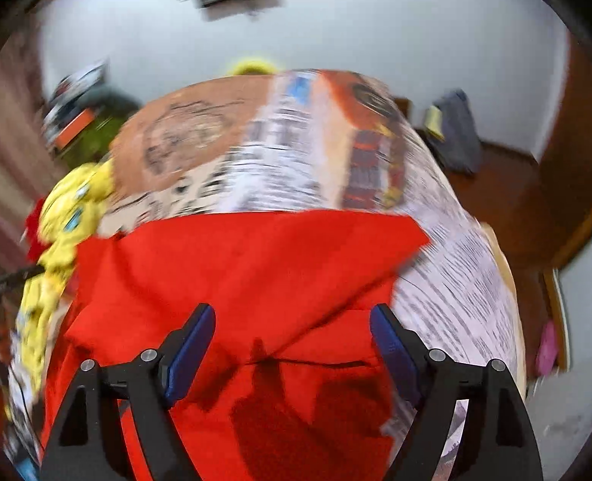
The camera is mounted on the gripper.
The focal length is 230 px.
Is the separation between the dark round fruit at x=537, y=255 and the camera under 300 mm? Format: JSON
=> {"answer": null}
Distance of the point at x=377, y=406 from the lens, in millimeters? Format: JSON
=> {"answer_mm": 127}
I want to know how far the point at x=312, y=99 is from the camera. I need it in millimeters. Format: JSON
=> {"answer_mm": 418}
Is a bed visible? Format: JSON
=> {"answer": true}
